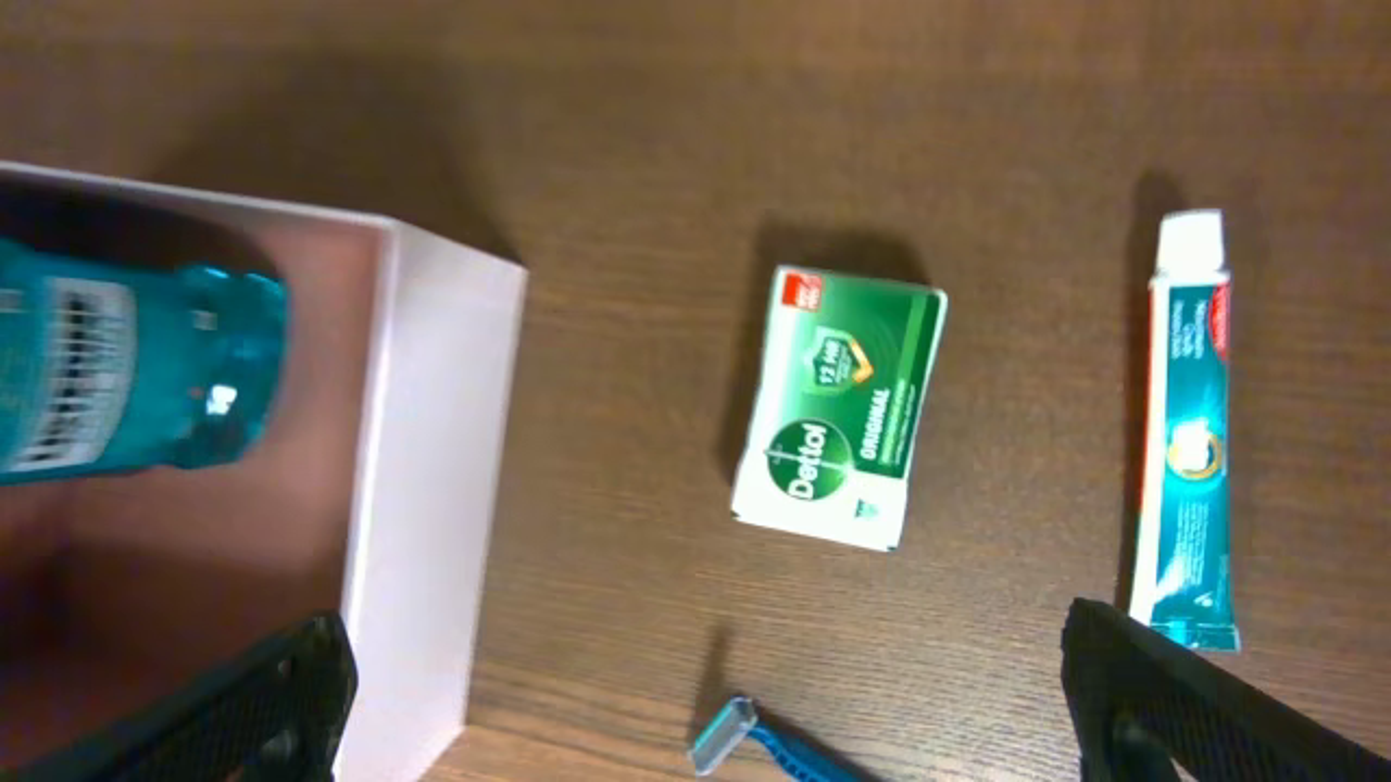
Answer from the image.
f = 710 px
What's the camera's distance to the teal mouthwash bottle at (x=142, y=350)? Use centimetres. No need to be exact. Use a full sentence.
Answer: The camera sees the teal mouthwash bottle at (x=142, y=350) at a depth of 22 cm.
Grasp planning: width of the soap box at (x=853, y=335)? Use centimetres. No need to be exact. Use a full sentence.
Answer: The soap box at (x=853, y=335) measures 5 cm across.
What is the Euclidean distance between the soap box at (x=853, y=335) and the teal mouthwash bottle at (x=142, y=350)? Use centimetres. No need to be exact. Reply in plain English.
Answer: Straight-line distance, the soap box at (x=853, y=335) to the teal mouthwash bottle at (x=142, y=350): 23 cm.
